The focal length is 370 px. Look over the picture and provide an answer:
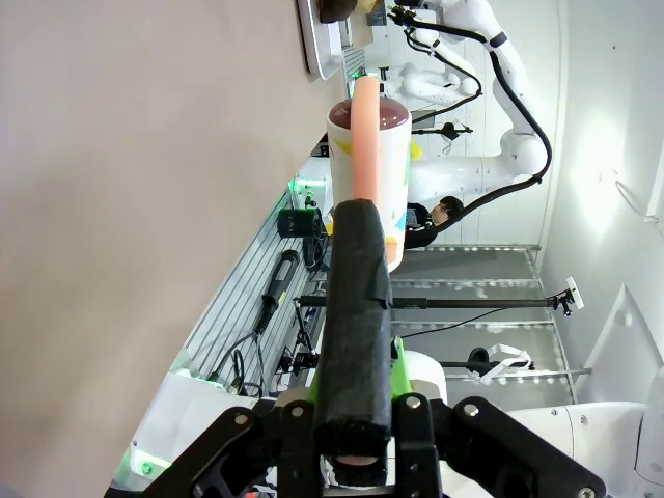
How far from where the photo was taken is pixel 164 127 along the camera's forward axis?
0.964ft

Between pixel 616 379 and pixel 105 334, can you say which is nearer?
pixel 105 334

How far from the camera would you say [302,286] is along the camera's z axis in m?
1.162

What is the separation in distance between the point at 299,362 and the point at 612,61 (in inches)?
128.69

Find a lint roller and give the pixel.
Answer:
(368, 145)

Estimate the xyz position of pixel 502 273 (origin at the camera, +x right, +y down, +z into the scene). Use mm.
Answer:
(2005, 65, 4304)

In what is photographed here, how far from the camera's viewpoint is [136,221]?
0.887ft

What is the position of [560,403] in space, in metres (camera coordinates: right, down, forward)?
(2.065, 1.260, 2.918)

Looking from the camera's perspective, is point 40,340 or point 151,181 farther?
point 151,181

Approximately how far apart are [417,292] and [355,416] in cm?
424.5

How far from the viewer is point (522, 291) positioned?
13.355 feet

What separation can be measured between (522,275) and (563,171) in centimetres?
136.5

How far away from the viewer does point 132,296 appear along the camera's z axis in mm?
268

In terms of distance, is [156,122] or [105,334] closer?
[105,334]

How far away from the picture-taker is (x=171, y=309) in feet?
1.057

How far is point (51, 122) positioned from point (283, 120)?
0.450 metres

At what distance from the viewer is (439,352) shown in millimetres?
3547

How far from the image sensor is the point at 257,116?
487mm
